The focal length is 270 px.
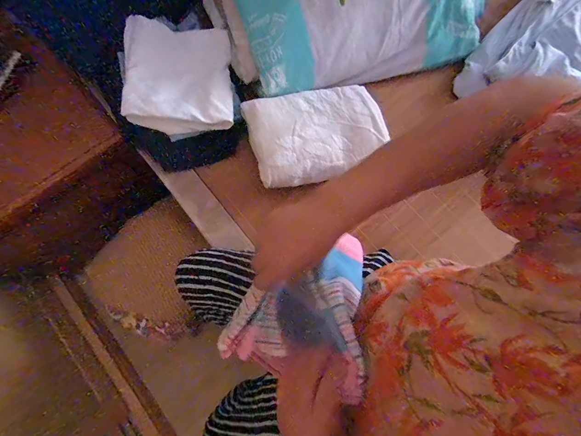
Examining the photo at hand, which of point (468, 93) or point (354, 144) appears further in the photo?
point (468, 93)

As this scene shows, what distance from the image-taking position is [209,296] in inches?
18.13

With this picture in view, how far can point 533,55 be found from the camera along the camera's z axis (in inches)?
21.74

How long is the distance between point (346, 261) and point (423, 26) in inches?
22.64

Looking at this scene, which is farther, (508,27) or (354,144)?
(508,27)

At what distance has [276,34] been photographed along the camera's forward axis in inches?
20.81

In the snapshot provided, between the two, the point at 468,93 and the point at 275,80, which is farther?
the point at 468,93

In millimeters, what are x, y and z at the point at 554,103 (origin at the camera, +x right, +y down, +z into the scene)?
(546, -237, 568)

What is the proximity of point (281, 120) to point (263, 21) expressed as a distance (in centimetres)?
18.5

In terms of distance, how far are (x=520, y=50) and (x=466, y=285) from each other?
615mm

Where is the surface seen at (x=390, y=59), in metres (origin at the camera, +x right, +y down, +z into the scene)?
(0.230, -0.366, 0.632)

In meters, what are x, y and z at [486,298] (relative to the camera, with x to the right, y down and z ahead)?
(0.154, 0.063, 0.216)

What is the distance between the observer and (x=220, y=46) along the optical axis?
0.61m

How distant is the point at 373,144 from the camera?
1.777 ft

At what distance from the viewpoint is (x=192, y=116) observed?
537mm

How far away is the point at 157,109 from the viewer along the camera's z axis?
0.52 m

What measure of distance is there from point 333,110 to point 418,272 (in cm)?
35.3

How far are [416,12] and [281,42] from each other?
0.31 meters

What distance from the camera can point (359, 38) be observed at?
0.59 meters

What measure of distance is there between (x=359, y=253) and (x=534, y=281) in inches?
9.52

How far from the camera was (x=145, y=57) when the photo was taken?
557 millimetres
